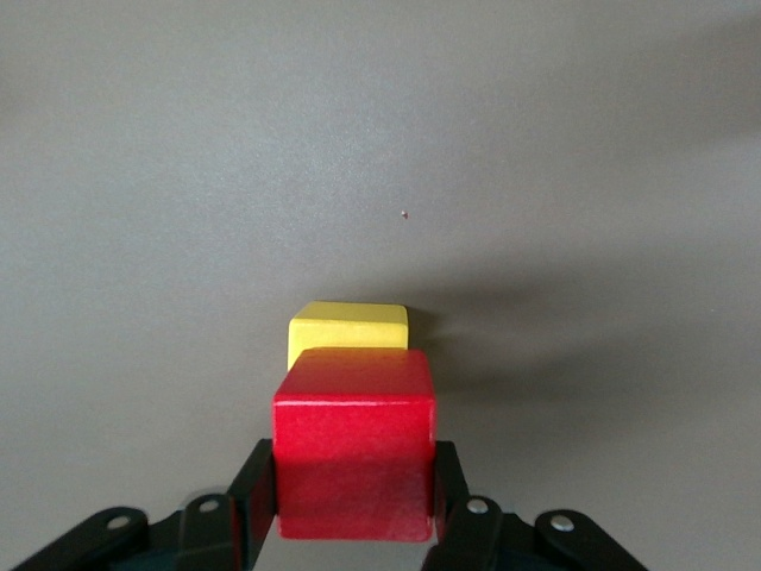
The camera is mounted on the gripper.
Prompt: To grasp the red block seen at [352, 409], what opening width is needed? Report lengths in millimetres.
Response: 50 millimeters

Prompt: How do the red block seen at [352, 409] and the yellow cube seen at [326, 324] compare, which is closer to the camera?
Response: The red block

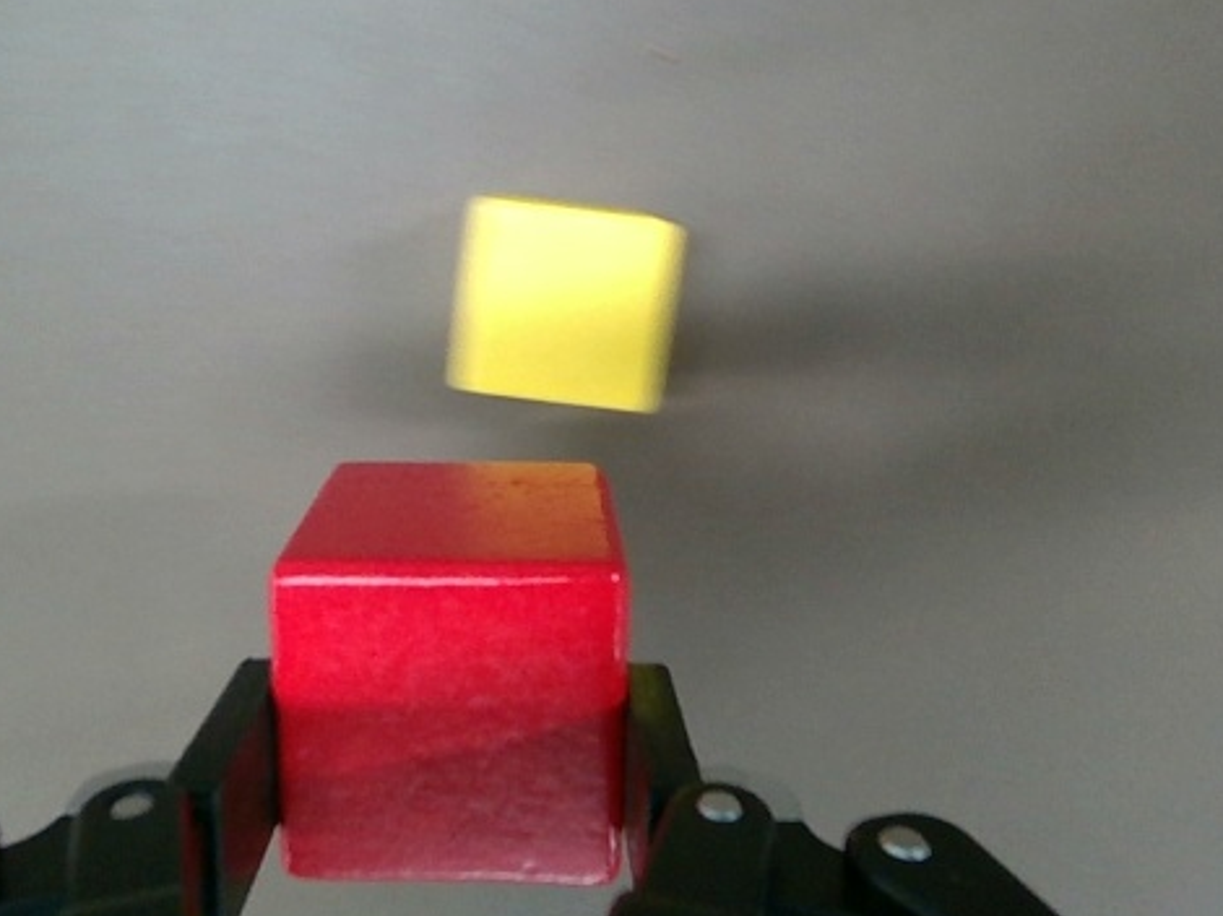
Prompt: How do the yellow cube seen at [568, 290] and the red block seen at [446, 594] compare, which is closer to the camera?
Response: The red block

